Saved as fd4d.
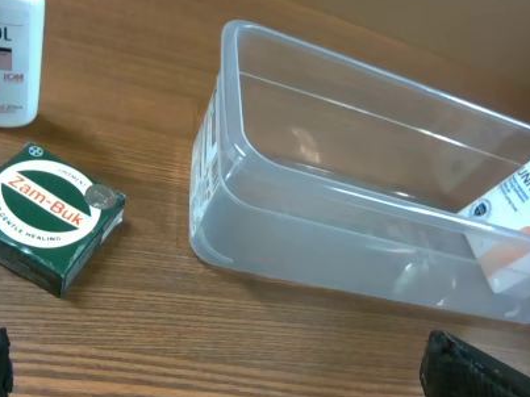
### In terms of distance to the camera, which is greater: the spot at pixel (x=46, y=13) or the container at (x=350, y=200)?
spot at pixel (x=46, y=13)

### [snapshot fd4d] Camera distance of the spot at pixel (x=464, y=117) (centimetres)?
34.3

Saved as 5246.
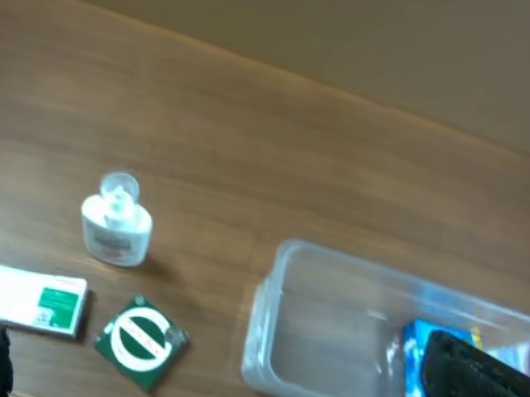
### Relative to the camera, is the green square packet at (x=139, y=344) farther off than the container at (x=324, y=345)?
No

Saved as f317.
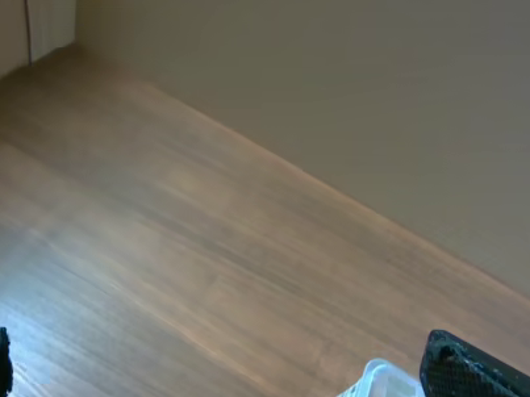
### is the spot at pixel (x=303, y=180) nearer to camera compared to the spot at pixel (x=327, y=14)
No

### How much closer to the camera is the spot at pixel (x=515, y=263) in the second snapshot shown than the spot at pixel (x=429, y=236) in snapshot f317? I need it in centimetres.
14.4

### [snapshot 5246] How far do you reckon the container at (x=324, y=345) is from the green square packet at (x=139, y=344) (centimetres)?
19.8

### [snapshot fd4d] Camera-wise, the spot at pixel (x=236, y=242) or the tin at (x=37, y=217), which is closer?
tin at (x=37, y=217)

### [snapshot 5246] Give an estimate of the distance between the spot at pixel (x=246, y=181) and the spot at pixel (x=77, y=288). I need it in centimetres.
23.8

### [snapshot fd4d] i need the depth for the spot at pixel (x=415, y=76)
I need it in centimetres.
60.5

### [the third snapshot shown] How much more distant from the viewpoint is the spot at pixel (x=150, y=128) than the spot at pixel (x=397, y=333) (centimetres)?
9.3

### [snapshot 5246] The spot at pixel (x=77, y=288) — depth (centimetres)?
38.3

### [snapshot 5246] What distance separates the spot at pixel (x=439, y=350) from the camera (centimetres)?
9.2

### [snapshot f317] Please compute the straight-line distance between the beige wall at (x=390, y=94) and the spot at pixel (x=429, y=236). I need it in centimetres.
26.2

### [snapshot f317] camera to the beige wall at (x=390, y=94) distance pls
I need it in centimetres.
63.3

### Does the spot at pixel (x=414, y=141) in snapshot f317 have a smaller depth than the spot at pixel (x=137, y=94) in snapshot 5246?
No

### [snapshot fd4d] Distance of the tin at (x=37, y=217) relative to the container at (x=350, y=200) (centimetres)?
15.6

